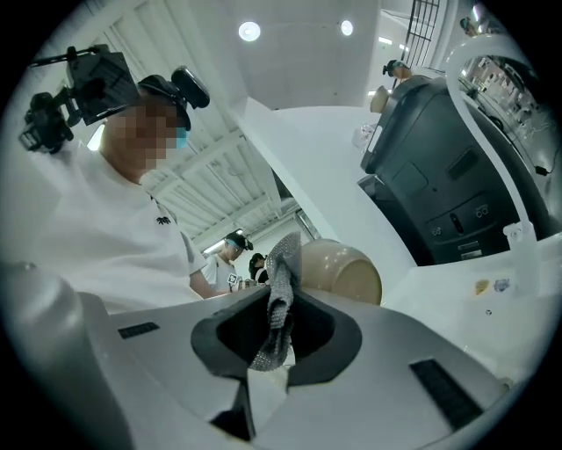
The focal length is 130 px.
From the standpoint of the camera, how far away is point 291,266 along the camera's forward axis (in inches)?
4.26

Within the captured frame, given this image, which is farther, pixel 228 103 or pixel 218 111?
pixel 218 111

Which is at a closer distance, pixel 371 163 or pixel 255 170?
pixel 371 163

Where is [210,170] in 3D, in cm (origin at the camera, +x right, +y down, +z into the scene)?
(-107.2, -80.5, 181.4)

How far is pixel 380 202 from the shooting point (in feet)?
2.658

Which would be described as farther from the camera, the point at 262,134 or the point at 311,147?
the point at 262,134

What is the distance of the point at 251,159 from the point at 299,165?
1.700m

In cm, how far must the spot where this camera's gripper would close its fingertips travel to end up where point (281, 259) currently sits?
2.3

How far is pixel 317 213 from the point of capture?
57.8 centimetres

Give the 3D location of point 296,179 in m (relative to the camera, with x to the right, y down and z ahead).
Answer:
(0.076, -0.206, 0.615)

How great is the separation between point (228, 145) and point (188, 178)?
0.726 m

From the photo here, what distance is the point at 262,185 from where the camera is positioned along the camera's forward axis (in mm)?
2598

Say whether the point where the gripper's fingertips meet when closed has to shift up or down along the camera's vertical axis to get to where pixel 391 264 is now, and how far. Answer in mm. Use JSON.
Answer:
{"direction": "down", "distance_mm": 113}

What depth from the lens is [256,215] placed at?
11.548 feet

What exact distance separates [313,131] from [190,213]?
2681mm

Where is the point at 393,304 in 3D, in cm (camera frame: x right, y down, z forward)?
(39.0, 28.2, 33.1)

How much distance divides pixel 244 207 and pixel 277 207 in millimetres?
838

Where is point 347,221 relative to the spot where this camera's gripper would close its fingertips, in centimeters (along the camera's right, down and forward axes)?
(28.2, -5.7, 40.7)

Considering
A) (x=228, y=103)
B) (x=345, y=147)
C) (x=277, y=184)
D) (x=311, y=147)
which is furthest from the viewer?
(x=277, y=184)

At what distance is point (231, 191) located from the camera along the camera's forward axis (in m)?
2.437

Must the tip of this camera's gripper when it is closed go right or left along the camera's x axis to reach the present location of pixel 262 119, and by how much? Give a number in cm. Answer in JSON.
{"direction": "left", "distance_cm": 12.9}

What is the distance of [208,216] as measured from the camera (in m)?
2.660

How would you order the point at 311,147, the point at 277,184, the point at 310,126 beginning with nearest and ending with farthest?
the point at 311,147, the point at 310,126, the point at 277,184

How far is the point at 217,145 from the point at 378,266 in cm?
199.7

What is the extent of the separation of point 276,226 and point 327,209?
322.9cm

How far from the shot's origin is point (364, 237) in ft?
1.580

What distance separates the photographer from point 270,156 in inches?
29.82
